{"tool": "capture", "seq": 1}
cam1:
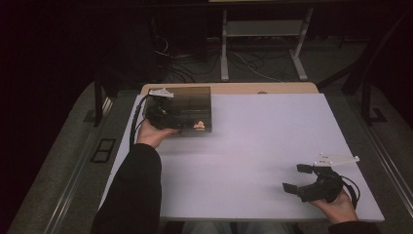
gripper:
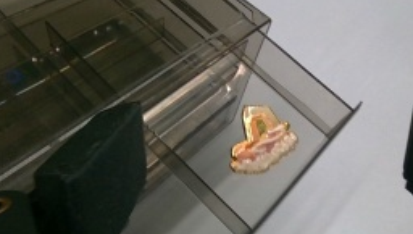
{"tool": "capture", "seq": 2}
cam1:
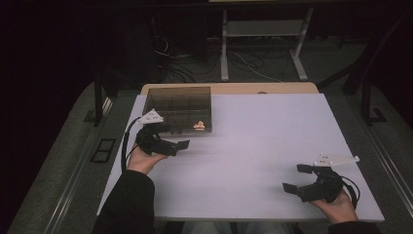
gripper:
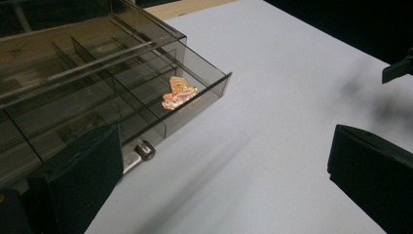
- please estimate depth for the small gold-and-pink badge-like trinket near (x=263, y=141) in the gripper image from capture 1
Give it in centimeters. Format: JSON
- {"value_cm": 16.4}
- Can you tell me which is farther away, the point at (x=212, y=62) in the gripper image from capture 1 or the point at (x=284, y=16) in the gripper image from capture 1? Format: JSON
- {"value": "point at (x=284, y=16) in the gripper image from capture 1"}
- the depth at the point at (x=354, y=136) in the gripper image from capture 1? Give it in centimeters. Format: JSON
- {"value_cm": 26.9}
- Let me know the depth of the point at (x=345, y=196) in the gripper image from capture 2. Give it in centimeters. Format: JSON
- {"value_cm": 24.7}
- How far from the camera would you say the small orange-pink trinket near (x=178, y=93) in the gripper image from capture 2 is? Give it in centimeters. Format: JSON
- {"value_cm": 19.2}
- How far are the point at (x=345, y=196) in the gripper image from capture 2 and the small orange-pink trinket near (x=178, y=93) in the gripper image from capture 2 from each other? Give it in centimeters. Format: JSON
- {"value_cm": 22.8}
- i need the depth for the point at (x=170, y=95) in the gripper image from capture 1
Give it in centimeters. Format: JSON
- {"value_cm": 16.1}
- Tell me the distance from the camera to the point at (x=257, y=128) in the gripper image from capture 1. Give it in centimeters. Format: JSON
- {"value_cm": 16.5}
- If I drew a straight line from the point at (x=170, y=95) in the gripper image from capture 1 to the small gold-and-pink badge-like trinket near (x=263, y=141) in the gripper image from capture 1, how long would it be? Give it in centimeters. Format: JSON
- {"value_cm": 4.8}
